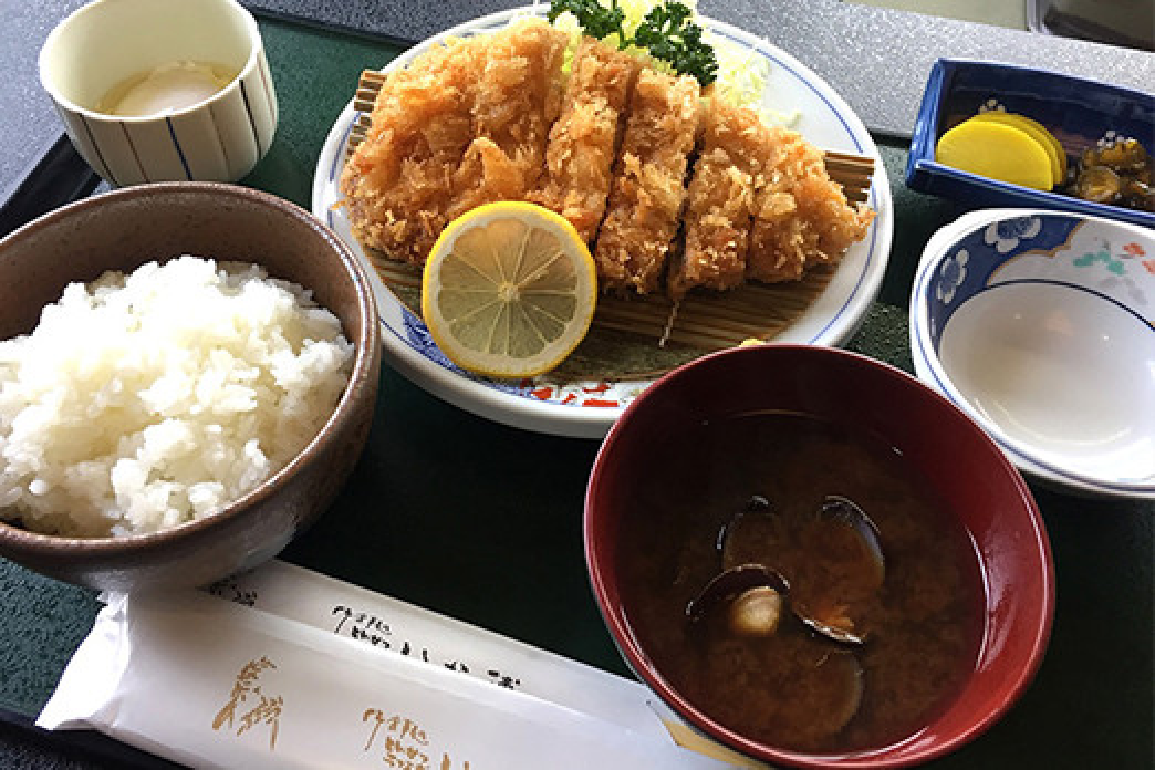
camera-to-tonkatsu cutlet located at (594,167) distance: 20.1 in
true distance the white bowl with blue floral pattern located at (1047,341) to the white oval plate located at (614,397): 6.6 in
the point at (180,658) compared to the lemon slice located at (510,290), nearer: the point at (180,658)
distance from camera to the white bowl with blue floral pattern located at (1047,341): 19.4 in
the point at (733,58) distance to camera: 22.6 in
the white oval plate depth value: 18.4 in
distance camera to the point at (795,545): 15.5 in
